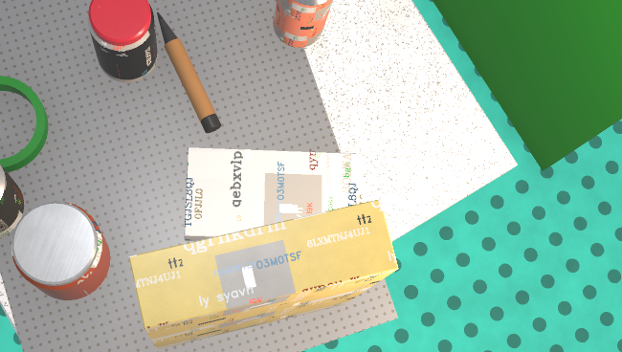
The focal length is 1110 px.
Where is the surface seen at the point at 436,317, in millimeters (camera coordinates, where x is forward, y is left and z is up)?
(1736, -197, -221)

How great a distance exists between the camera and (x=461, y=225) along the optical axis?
177.0 centimetres

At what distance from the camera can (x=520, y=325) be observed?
1747 mm

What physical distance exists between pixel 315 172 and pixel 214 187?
10.0 centimetres

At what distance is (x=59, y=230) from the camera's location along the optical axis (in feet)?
3.17

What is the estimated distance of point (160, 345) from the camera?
1.02 meters

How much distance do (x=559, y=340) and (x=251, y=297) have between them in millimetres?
1061

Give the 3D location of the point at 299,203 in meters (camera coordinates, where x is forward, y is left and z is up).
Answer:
(1.086, 0.012, -0.027)

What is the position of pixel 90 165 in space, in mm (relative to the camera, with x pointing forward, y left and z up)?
(1108, 220, 11)

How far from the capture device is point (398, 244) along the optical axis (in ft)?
5.75

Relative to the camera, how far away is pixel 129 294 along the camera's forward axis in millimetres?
1087

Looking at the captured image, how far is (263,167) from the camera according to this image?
3.574 ft

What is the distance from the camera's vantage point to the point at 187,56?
1125mm

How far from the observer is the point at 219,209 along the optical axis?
42.38 inches
